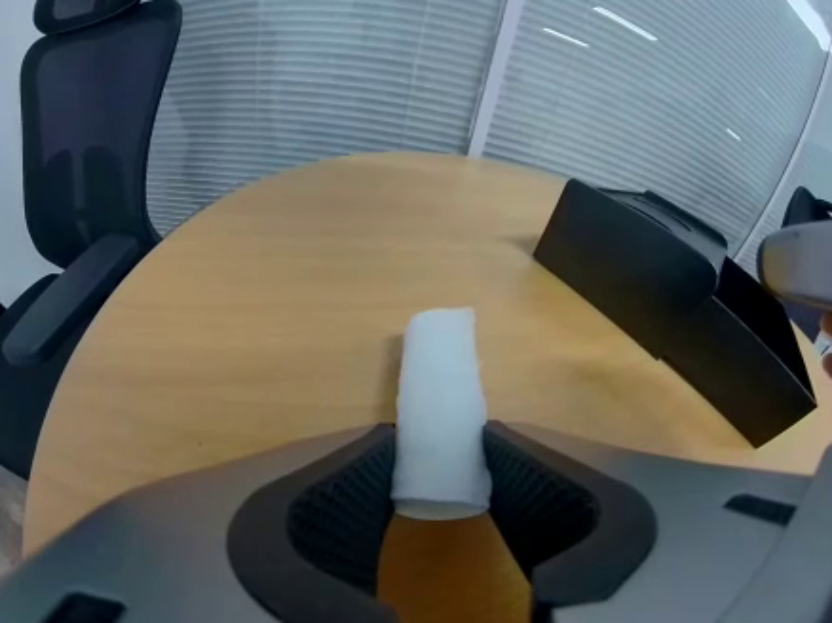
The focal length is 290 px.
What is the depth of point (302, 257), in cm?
19.0
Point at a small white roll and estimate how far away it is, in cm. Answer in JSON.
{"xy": [443, 396], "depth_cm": 10.0}
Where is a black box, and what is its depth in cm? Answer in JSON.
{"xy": [669, 310], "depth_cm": 17.0}
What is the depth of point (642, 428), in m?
0.134
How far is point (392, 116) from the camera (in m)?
0.584
